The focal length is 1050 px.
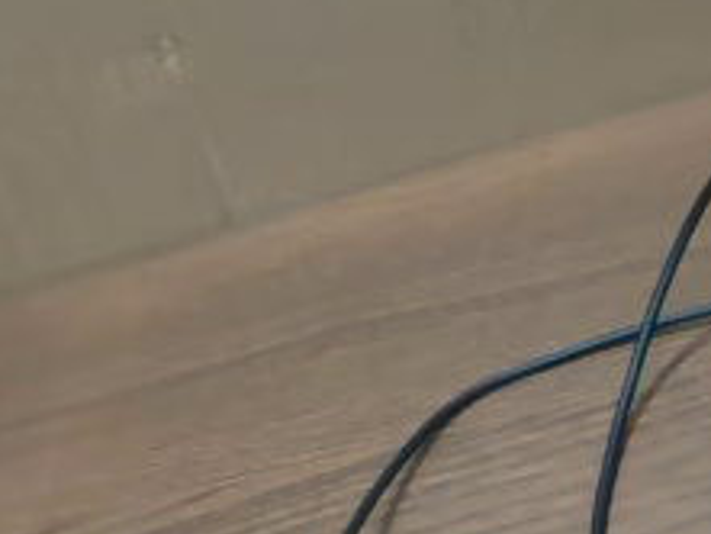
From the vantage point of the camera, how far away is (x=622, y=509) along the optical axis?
35.2cm

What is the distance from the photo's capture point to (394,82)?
0.612m

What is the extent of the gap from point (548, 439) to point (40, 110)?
0.396 metres

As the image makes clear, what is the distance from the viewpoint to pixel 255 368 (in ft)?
1.668

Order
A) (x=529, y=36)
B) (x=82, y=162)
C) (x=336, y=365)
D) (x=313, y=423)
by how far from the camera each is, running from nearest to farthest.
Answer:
1. (x=313, y=423)
2. (x=336, y=365)
3. (x=529, y=36)
4. (x=82, y=162)

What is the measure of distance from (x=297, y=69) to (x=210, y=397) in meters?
0.215

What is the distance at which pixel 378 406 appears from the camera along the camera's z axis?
44.8 cm

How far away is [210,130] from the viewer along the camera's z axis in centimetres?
63.5

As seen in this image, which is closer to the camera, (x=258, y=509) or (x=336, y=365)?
(x=258, y=509)

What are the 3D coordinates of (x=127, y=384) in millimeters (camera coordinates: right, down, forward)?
(-117, 60, 539)

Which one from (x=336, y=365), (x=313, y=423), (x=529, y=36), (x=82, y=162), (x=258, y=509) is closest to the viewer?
(x=258, y=509)

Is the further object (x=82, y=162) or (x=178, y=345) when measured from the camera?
(x=82, y=162)

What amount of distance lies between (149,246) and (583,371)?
13.54 inches

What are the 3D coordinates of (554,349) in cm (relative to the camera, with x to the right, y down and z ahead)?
(8.3, 3.3, 43.9)

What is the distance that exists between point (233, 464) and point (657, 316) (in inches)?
7.28

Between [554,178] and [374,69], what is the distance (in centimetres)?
12.5

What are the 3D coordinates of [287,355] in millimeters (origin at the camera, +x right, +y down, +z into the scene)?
(-33, 42, 509)

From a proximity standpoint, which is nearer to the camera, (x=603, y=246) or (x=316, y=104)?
(x=603, y=246)

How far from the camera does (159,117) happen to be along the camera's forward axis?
634 millimetres

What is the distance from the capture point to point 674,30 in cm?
58.6

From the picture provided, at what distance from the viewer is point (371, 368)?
1.555 ft

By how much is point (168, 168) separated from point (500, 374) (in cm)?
29.9

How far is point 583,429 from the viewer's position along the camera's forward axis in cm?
39.2
